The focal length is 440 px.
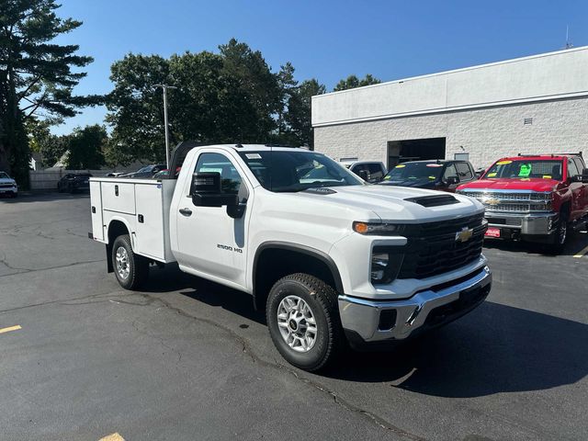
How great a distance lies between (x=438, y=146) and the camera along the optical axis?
2958cm

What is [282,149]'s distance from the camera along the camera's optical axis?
17.0 ft

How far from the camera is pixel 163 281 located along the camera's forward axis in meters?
6.99

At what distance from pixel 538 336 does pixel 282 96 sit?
6166cm

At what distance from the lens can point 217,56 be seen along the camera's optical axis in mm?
45281

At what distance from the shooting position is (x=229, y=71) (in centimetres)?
5731

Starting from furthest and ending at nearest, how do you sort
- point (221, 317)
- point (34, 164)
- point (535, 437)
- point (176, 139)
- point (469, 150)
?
point (34, 164)
point (176, 139)
point (469, 150)
point (221, 317)
point (535, 437)

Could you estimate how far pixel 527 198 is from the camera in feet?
28.1

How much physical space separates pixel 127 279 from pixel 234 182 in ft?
9.39

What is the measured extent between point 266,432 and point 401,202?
6.65 ft

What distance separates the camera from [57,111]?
38312 millimetres

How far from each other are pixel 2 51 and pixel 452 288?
4211 centimetres

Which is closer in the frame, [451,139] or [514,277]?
[514,277]

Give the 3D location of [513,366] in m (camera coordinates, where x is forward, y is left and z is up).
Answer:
(3.96, -1.96, -1.30)

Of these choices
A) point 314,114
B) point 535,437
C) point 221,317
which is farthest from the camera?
point 314,114

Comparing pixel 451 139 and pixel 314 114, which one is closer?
pixel 451 139

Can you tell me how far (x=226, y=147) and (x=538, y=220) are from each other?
641 centimetres

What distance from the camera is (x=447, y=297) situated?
356 centimetres

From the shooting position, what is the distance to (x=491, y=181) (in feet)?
31.2

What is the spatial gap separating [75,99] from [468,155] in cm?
3248

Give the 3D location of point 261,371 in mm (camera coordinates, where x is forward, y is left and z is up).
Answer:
(3885, 286, -1325)

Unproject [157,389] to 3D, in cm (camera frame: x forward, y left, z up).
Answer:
(361, 111, -137)

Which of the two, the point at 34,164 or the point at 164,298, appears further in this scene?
the point at 34,164
